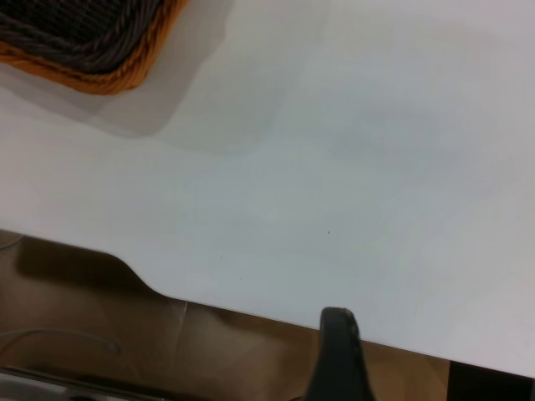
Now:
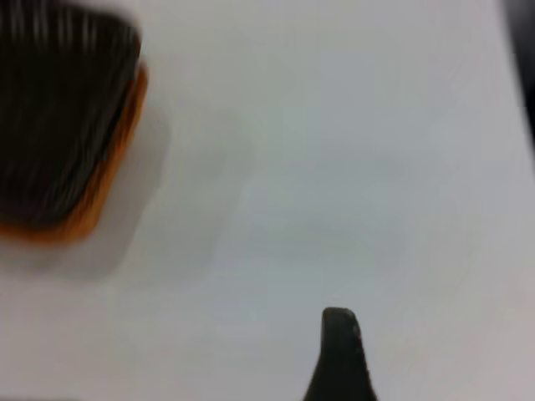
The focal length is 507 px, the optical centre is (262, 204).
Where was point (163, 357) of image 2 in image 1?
[195, 243]
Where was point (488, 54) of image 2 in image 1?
out of view
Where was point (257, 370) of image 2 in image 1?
[287, 274]
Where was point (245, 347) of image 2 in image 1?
[278, 249]
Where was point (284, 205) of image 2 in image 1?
[347, 107]
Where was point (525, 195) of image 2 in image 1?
out of view
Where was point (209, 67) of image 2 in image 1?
out of view
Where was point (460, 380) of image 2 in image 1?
[491, 323]
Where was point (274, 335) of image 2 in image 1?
[310, 243]
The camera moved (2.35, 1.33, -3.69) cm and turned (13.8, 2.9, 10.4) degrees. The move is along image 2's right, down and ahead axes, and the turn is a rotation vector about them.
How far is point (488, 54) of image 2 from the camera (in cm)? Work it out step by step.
Match in image 1: out of view, so can't triangulate
Estimated depth ≈ 58.6 cm
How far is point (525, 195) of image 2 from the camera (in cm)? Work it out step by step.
Match in image 1: out of view, so can't triangulate
Estimated depth ≈ 51.7 cm
